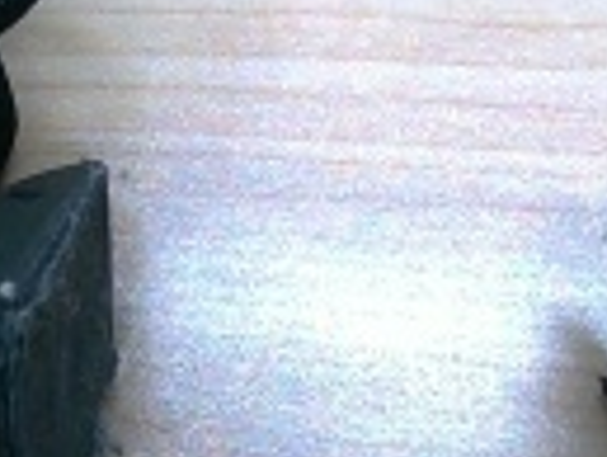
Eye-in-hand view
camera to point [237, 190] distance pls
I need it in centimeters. 12.8 centimeters.
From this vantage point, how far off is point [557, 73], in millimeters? 137 millimeters.
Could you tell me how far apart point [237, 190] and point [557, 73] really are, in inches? 1.8 inches.
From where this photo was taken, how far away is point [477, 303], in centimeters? 12.4 centimeters.
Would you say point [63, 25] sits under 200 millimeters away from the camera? Yep.
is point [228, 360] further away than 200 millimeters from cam Nope.
